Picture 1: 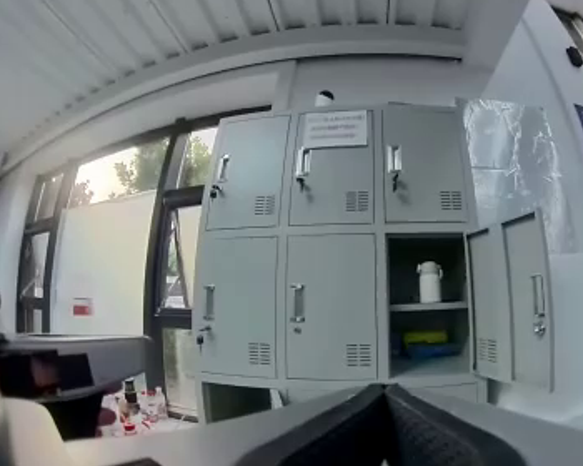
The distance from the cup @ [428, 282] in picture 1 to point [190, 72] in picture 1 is 204.5 cm.
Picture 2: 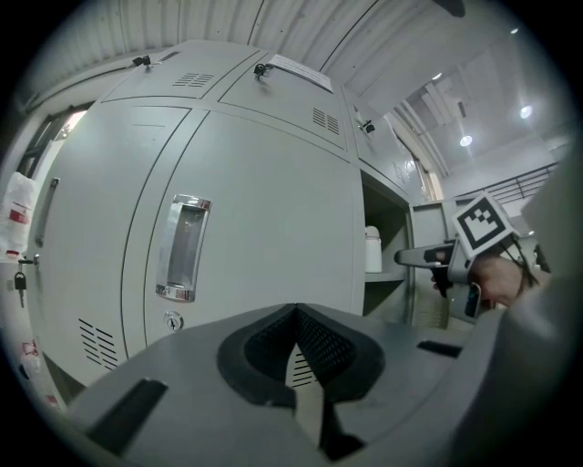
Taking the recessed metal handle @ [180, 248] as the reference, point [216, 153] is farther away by 2.9 cm.
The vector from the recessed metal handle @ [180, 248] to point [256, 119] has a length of 21.2 cm.
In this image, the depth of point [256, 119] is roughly 17.6 cm.
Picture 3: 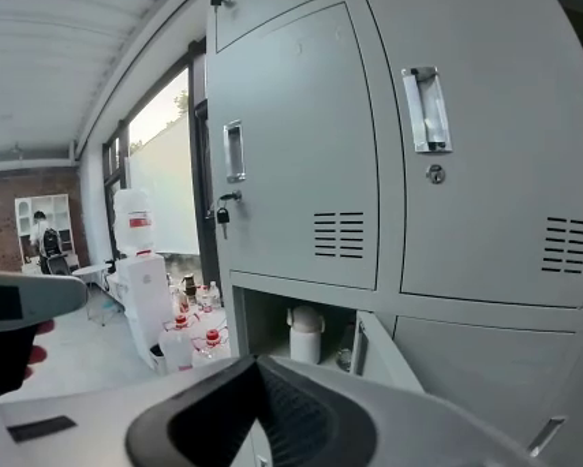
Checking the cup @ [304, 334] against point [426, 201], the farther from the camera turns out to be the cup @ [304, 334].
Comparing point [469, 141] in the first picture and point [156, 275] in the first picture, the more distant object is point [156, 275] in the first picture.
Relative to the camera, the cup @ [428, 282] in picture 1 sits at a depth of 67.4 cm.
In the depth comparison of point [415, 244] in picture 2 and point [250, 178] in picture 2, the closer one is point [250, 178] in picture 2.
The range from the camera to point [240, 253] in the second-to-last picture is 13.9 cm.
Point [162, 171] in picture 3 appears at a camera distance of 170.8 cm.
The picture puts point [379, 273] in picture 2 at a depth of 31.5 cm.
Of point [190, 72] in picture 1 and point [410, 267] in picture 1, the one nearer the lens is point [410, 267] in picture 1.
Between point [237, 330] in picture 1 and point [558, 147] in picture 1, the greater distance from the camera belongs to point [558, 147] in picture 1.
